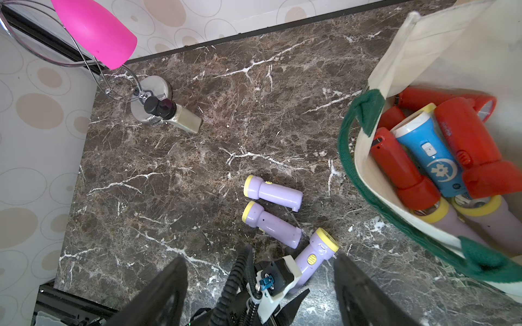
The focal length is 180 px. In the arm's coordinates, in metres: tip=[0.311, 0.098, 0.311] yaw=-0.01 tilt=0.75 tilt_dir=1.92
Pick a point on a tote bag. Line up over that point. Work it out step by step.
Tote bag: pixel (424, 36)
Spot straight below the gripper: (306, 222)
Gap right in the picture ~ 0.138 m
Gap up in the picture ~ 0.181 m
Picture right, in the arm's axes = (cos(yaw), sin(yaw)) = (cos(-0.01), sin(-0.01)) = (1.000, -0.010)
Picture up, in the arm's axes = (-sin(yaw), cos(yaw)) = (0.010, 1.000)
Move = gap right * picture right + gap up * picture up = 0.138 * (1.000, -0.010) + 0.181 * (0.010, 1.000) = (0.140, 0.180) m
New position = tip + move = (0.311, 0.098) + (0.140, 0.180) = (0.451, 0.278) m
Length of the move = sqrt(0.140**2 + 0.180**2) = 0.228 m
Lined up before the move (within 0.02 m)? 0.228 >= 0.02, so no
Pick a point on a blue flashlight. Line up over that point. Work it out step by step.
Blue flashlight: pixel (429, 158)
Spot straight below the gripper: (306, 222)
Gap right in the picture ~ 0.179 m
Gap up in the picture ~ 0.092 m
Picture right, in the arm's axes = (cos(yaw), sin(yaw)) = (cos(-0.01), sin(-0.01)) = (1.000, -0.010)
Picture up, in the arm's axes = (-sin(yaw), cos(yaw)) = (0.010, 1.000)
Move = gap right * picture right + gap up * picture up = 0.179 * (1.000, -0.010) + 0.092 * (0.010, 1.000) = (0.180, 0.090) m
New position = tip + move = (0.311, 0.098) + (0.180, 0.090) = (0.491, 0.188) m
Length of the move = sqrt(0.180**2 + 0.090**2) = 0.201 m
Lined up before the move (within 0.02 m)? 0.201 >= 0.02, so no
